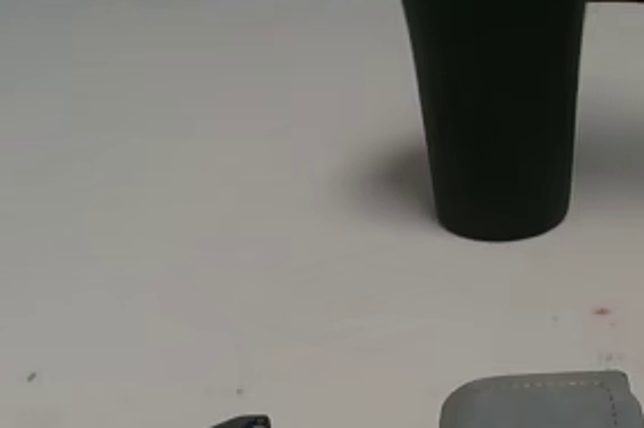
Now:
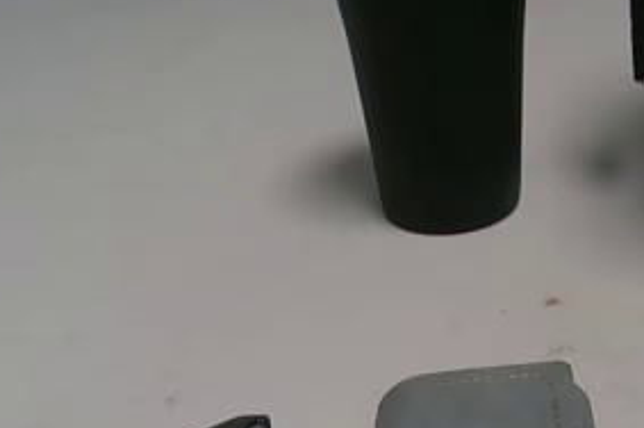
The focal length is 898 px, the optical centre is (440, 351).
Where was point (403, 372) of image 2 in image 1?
[464, 376]
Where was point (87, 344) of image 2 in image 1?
[156, 334]
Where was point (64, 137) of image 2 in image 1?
[124, 130]
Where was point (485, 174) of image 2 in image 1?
[539, 185]
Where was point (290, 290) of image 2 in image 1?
[349, 289]
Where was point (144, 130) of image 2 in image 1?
[201, 127]
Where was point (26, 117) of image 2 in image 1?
[85, 108]
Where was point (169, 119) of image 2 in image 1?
[225, 116]
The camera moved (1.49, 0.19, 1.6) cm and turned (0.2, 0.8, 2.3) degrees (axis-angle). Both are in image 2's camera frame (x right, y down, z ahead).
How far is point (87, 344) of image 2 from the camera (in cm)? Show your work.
In image 1: (156, 334)
Lens distortion: small
With the camera's turn undone = (156, 334) rotated by (-0.2, -0.8, -2.3) degrees = (142, 349)
Parallax in x = 142 − 87 = 55 px
Pixels from centre = 142 − 440 = -298 px
Depth = (focal length × move right − pixels from centre × move ahead) ÷ parallax = (898 × 1.49 − (-298) × 1.6) ÷ 55 = (1338.02 − (-476.8)) ÷ 55 = 1814.82 ÷ 55 = 33.0 cm
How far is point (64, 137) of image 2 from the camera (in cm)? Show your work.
In image 1: (124, 130)
Lens distortion: small
With the camera's turn undone = (124, 130) rotated by (-0.2, -0.8, -2.3) degrees = (102, 145)
Parallax in x = 102 − 64 = 38 px
Pixels from centre = 102 − 440 = -338 px
Depth = (focal length × move right − pixels from centre × move ahead) ÷ parallax = (898 × 1.49 − (-338) × 1.6) ÷ 38 = (1338.02 − (-540.8)) ÷ 38 = 1878.82 ÷ 38 = 49.4 cm
